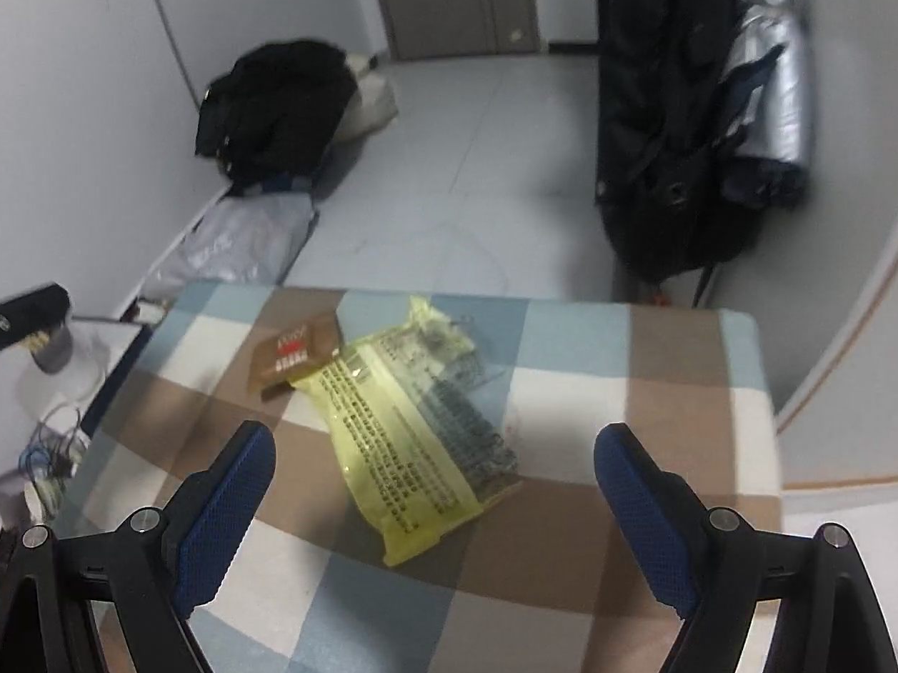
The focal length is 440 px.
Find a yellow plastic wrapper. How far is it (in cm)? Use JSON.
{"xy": [417, 425], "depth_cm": 20.4}
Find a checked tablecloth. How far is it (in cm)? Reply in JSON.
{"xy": [495, 616], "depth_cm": 15.3}
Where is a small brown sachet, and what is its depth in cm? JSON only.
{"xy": [294, 353], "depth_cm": 25.0}
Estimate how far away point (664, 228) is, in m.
0.362
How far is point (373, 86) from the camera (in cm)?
132.3
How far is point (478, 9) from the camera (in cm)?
188.7
